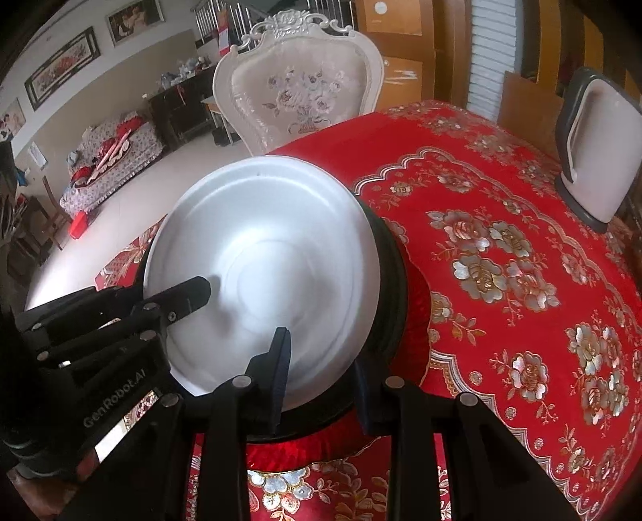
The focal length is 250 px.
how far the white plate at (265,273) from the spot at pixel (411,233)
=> 154mm
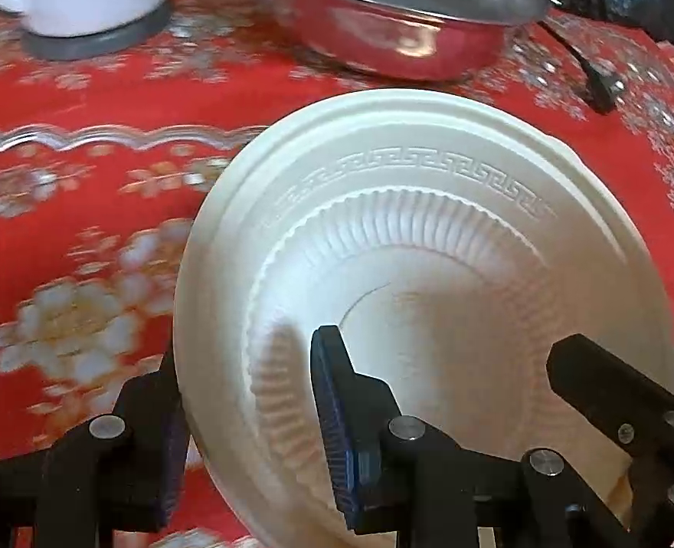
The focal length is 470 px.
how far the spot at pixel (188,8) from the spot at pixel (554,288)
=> 368mm
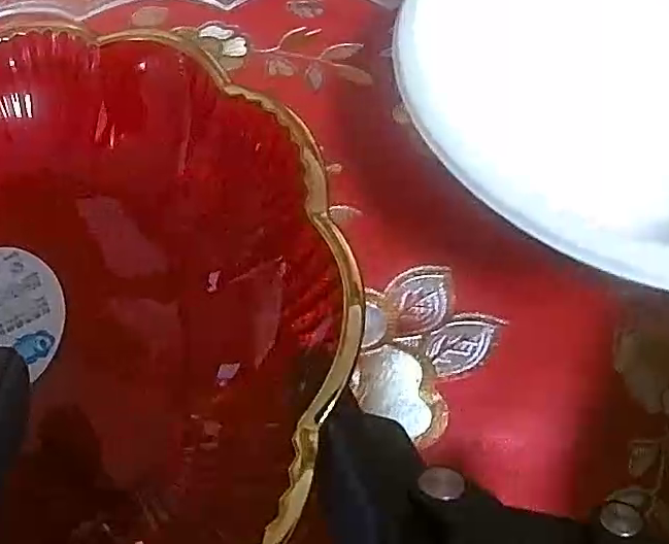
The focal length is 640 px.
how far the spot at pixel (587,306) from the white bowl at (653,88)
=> 69mm
